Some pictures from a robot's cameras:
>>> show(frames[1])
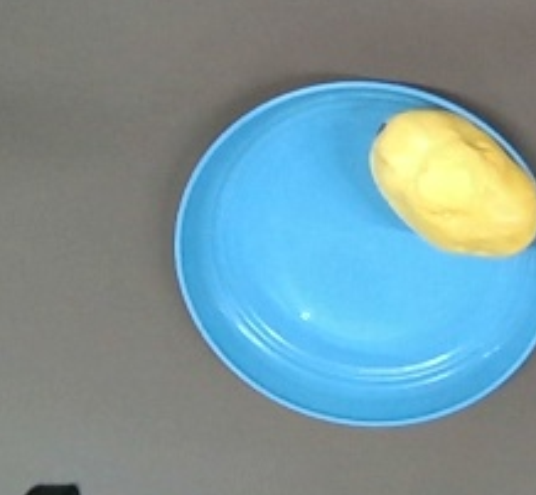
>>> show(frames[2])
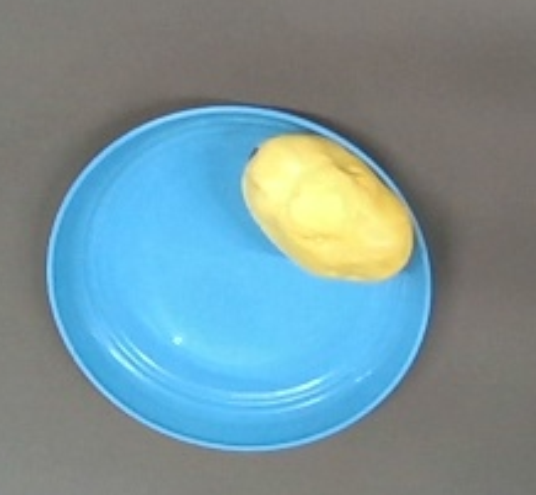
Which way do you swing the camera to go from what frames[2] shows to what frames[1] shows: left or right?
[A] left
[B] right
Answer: A
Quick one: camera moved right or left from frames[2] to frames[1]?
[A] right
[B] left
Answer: B
